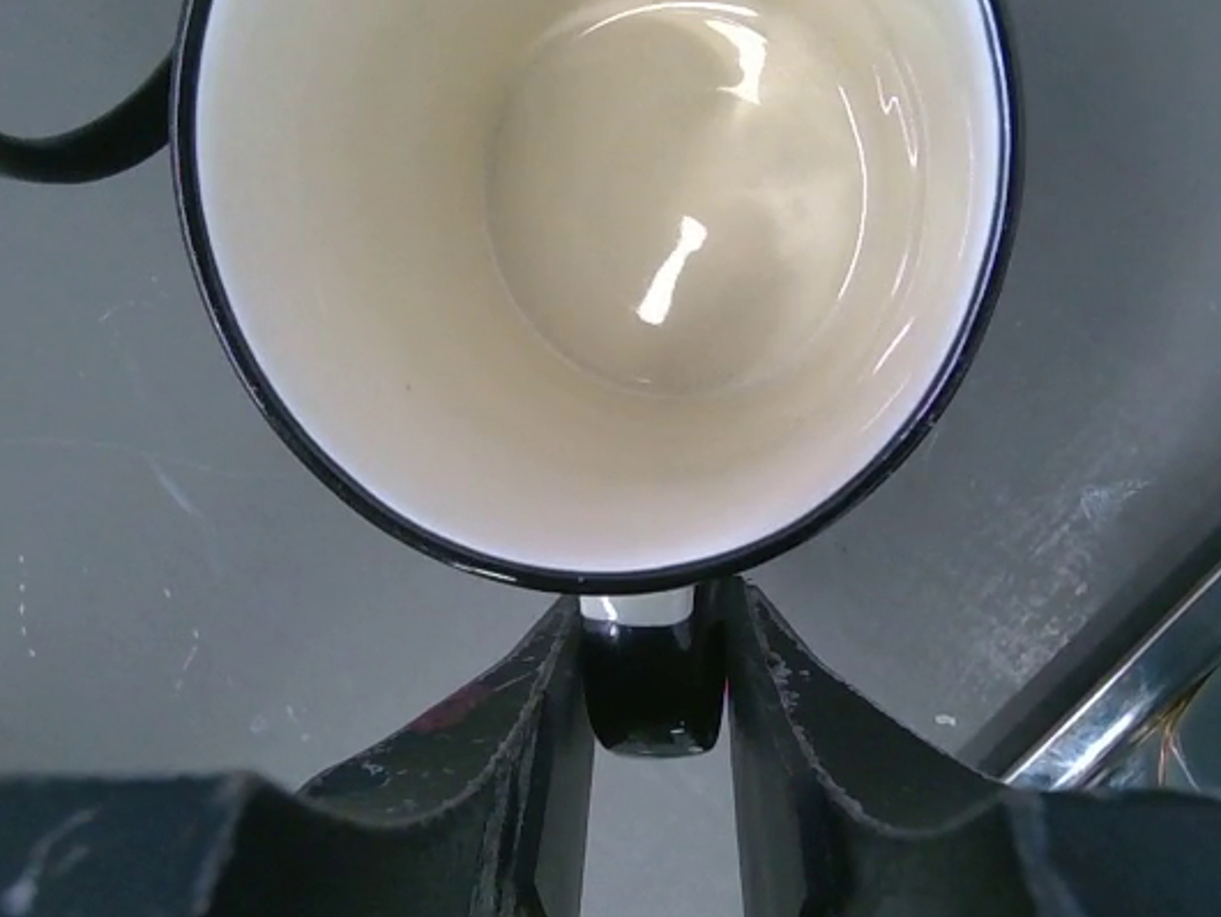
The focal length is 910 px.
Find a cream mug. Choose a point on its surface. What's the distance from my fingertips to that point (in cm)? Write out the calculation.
Where the fingertips would meet: pixel (666, 602), depth ~ 14.9 cm
Cream mug: pixel (600, 229), depth ~ 13.8 cm
Ahead = object depth - fingertip depth = 13.8 - 14.9 = -1.1 cm
Right of the fingertips ~ -1.0 cm
Down from the fingertips ~ -5.8 cm
Distance = sqrt(ahead**2 + right**2 + down**2) = sqrt((-1.1)**2 + (-1.0)**2 + (-5.8)**2) = 6.0 cm
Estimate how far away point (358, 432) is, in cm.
10.4
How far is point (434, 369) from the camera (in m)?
0.116
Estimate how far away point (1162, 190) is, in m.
0.158
